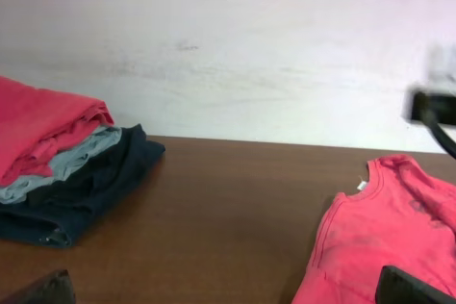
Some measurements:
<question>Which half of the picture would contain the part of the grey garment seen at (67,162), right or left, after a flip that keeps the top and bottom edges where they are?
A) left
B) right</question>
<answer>B</answer>
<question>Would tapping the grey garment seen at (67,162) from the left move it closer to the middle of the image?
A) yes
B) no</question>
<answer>A</answer>
